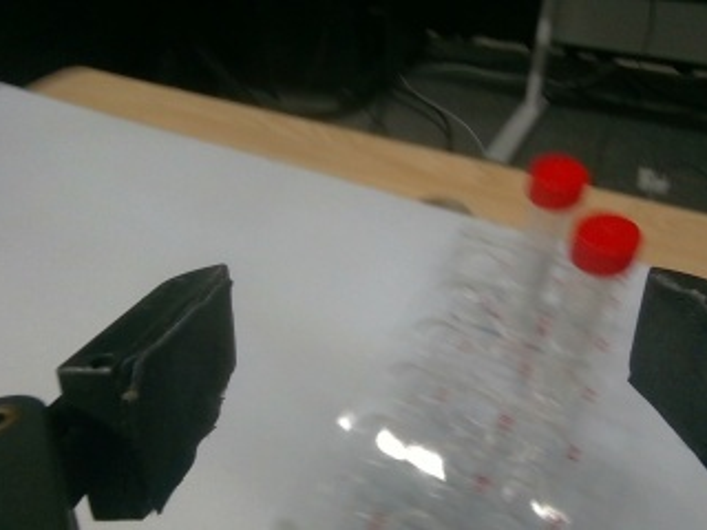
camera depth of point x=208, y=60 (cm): 153
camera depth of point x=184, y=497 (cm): 23
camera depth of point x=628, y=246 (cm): 14
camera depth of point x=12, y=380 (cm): 28
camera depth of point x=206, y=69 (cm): 155
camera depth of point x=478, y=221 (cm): 34
